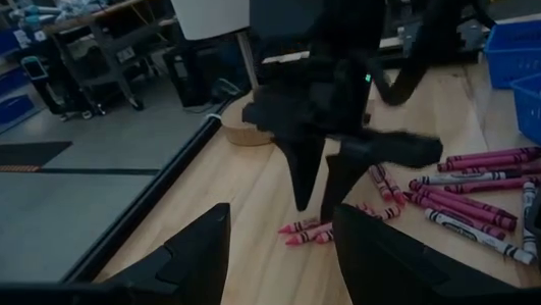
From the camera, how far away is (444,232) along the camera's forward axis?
291 mm

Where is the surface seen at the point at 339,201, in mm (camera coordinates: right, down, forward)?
(63, 45, 302)

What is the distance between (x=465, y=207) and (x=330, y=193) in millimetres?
121

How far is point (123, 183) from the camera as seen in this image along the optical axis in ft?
7.420

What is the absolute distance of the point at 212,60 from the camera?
9.527ft

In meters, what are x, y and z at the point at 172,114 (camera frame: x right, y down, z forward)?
(-0.957, -0.367, 3.188)

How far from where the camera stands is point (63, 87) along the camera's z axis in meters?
3.610

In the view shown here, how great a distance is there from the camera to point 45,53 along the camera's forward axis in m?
3.447

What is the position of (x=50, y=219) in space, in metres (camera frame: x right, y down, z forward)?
(-1.469, 0.448, 2.102)

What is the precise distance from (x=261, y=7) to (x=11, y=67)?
6.045 m

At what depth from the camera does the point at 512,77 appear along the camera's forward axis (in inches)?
17.53

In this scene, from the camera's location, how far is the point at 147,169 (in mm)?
2352

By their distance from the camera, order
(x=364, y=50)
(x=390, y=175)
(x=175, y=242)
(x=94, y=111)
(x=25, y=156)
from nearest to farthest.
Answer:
1. (x=175, y=242)
2. (x=364, y=50)
3. (x=390, y=175)
4. (x=25, y=156)
5. (x=94, y=111)

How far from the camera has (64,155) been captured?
3.031 meters

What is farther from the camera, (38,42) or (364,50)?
(38,42)

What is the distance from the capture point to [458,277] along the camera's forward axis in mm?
62

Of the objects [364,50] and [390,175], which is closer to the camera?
[364,50]

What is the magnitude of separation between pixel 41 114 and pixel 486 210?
557.7 centimetres

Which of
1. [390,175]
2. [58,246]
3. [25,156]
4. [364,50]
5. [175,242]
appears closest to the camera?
[175,242]

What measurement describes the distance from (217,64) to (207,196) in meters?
2.651

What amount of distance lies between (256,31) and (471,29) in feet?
1.654

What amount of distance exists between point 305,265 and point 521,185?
0.212 m

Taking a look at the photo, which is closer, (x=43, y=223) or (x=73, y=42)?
(x=43, y=223)
